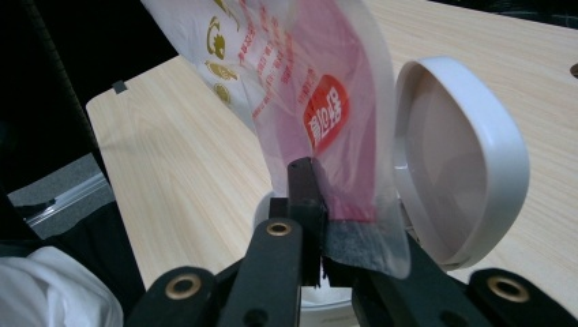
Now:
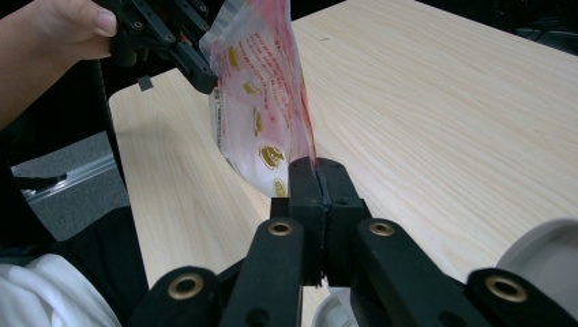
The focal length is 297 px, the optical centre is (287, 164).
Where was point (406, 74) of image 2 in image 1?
hidden
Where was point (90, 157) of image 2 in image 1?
[78, 180]
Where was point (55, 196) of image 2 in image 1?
[45, 222]
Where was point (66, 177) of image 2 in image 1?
[54, 202]
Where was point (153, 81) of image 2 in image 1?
[127, 84]
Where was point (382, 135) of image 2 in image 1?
hidden
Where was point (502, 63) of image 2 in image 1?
[437, 28]
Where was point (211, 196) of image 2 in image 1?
[186, 169]
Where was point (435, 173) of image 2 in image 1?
hidden
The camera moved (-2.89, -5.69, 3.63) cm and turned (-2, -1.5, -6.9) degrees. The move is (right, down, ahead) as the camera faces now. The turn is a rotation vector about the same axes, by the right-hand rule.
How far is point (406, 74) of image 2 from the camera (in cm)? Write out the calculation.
In image 1: hidden, so can't triangulate
Depth ~ 42.5 cm
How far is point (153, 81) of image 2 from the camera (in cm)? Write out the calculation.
In image 1: (127, 84)
Lens distortion: small
With the camera's turn undone = (127, 84) rotated by (2, 1.5, 6.9) degrees = (146, 56)
Disparity in y = 56 - 81 = -25 px
Pixels from centre = 56 - 164 = -108 px
Depth = (focal length * move down - pixels from centre * move ahead) / disparity = (297 * (-5.69) - (-108) * 3.63) / (-25) = (-1689.93 - (-392.04)) / (-25) = -1297.89 / (-25) = 51.9 cm
